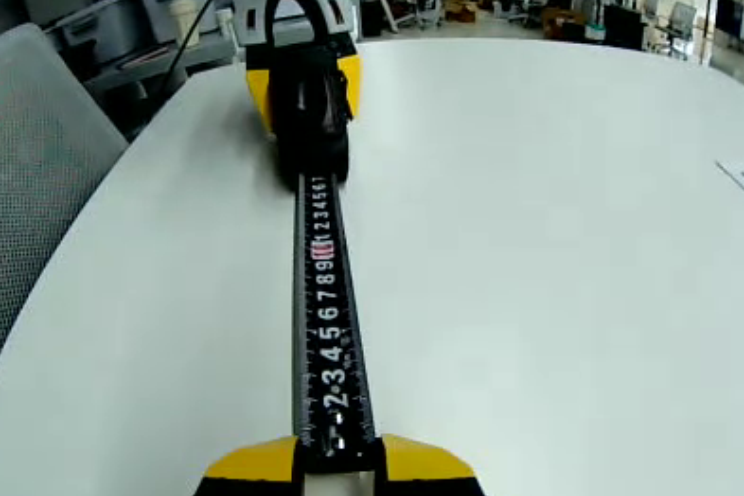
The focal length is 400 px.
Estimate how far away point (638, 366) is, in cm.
13.4
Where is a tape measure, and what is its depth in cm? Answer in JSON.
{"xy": [334, 425], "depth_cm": 12.6}
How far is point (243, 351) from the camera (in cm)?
16.8
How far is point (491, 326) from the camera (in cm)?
16.3
